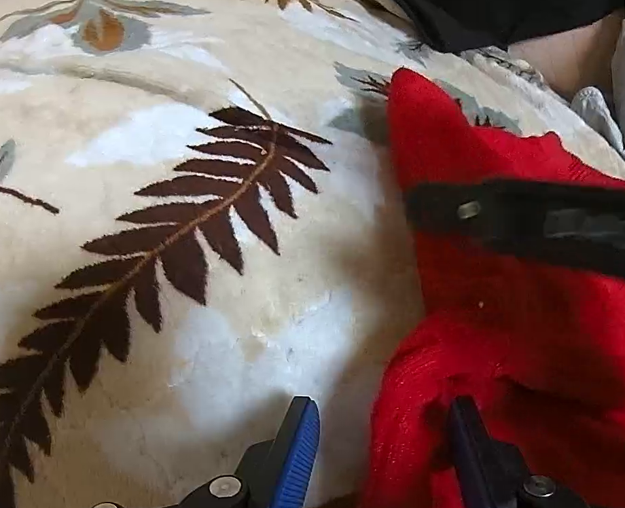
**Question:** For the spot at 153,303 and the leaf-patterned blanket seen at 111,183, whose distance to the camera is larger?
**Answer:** Looks like the leaf-patterned blanket seen at 111,183.

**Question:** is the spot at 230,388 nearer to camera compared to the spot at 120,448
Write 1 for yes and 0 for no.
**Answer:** 0

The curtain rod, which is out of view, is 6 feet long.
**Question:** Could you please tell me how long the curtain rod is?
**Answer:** 6 feet long.

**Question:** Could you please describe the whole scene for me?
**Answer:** A cream, soft-looking blanket printed with dark brown and grey-green leaves fills much of the view. A crumpled red cloth lies on the right with a dark, strap-like object across it, and the jaws of a gripper reach in from the bottom edge. Something black is visible at the top right.

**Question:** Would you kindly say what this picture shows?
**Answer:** It shows a gripper's jaws near a red cloth lying on a cream blanket with a leaf pattern.

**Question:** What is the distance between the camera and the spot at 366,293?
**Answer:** Close to 6.3 inches.

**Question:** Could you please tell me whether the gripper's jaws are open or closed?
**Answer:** The gripper's jaws are open.

